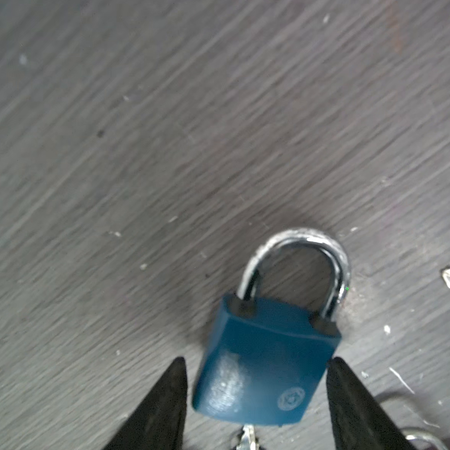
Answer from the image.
<question>need width of the blue padlock located at (274, 342)
Spell it out.</question>
<answer>Four centimetres.</answer>
<question>Quick one: depth of the blue padlock located at (274, 342)? Spell it out.</question>
<answer>Eight centimetres.</answer>
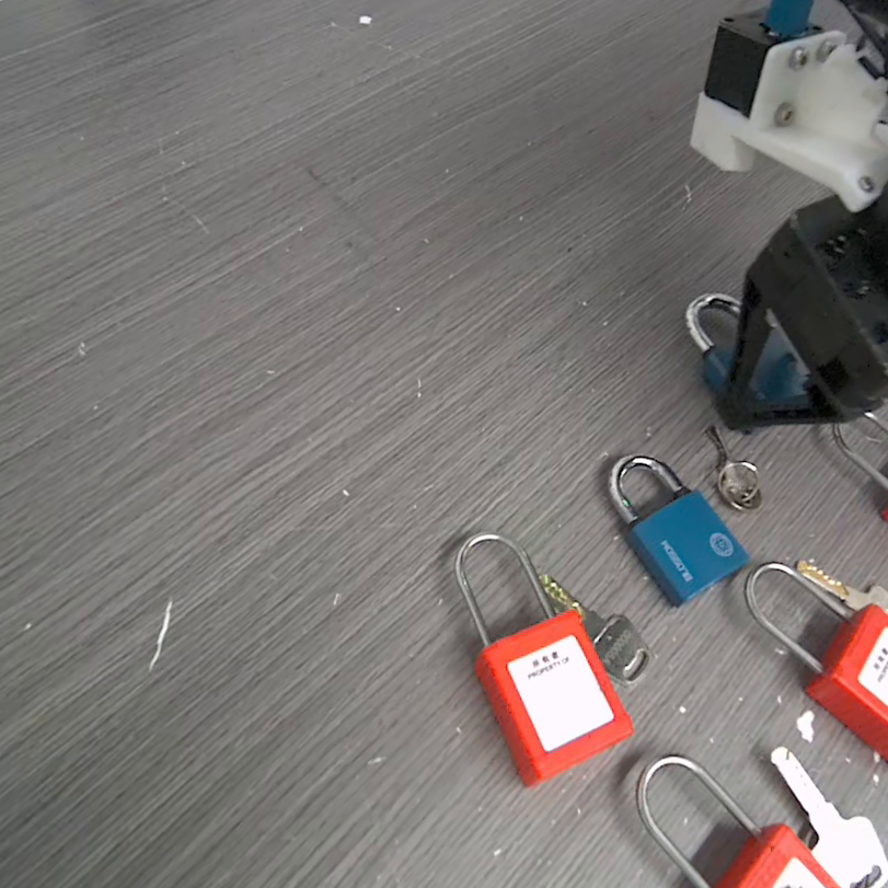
<question>Quick one: depth of the blue padlock located at (683, 542)? Spell it out.</question>
<answer>Twenty-nine centimetres.</answer>
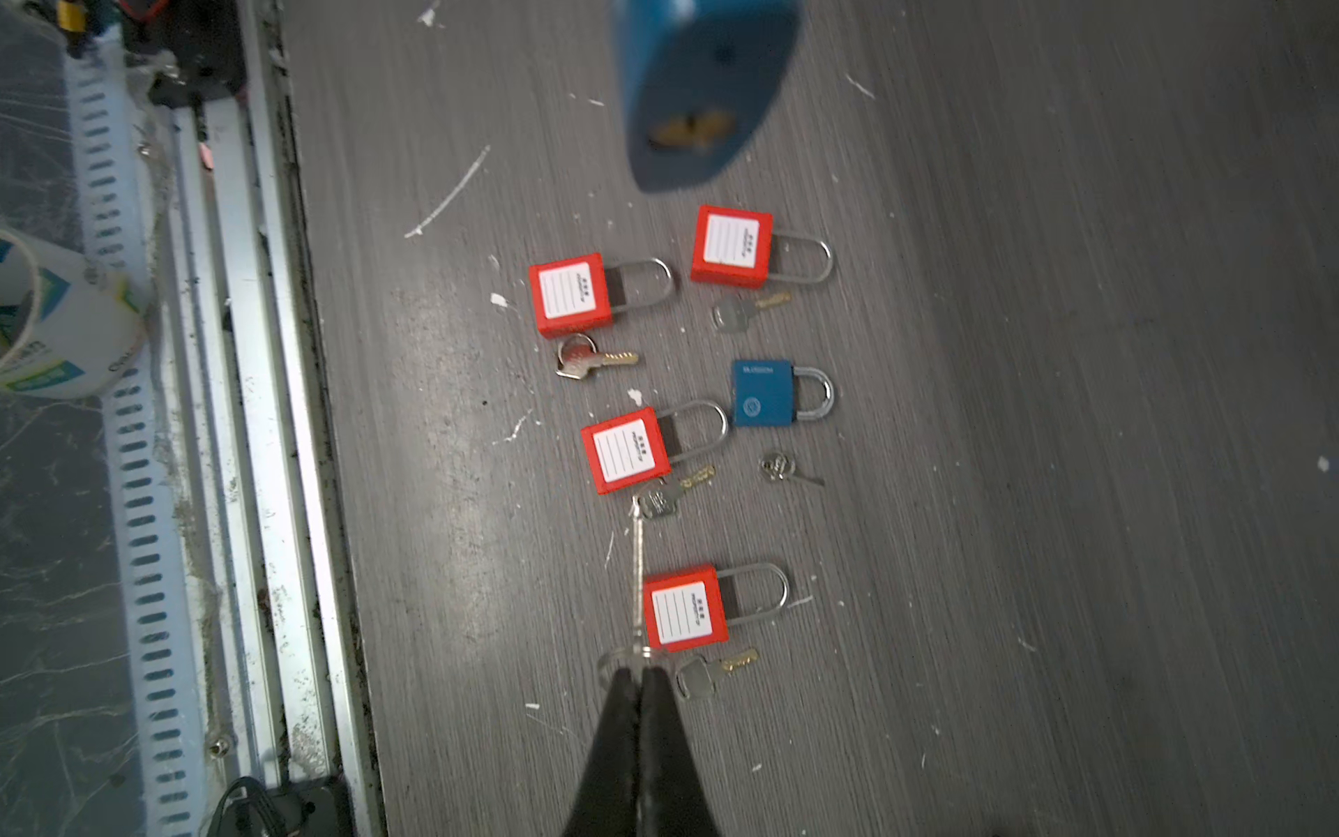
<question>Quick one: depth of the silver key located at (579, 356)? Spell it out.</question>
<answer>Twenty-nine centimetres.</answer>
